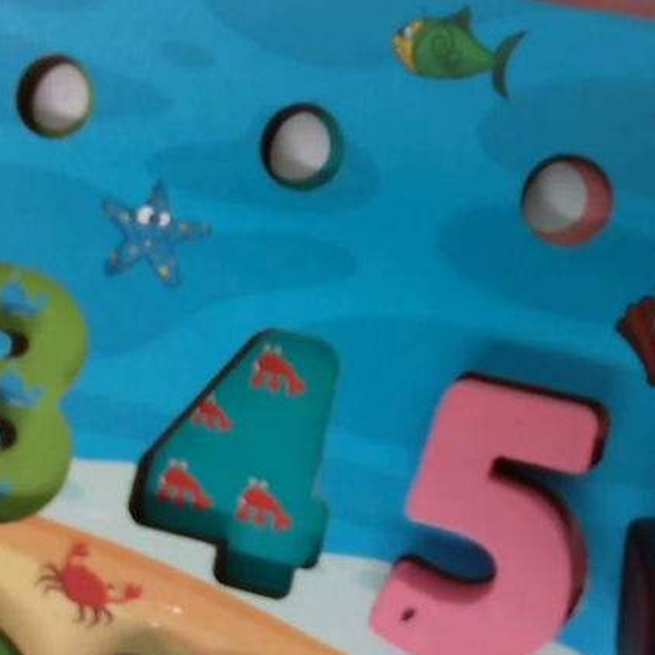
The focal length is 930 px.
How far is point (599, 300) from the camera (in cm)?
13.5
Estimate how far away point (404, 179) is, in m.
0.139
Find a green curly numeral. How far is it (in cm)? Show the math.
Position in the image: (16, 391)
Endpoints: (0, 521), (18, 267)
Size in pixels = sqrt((18 - 0)^2 + (521 - 267)^2) = 255 px
Physical size: about 4.1 cm
Depth = focal length * physical size / size in pixels = 930 * 4.1 / 255 = 15.0 cm
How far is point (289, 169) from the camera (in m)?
0.143
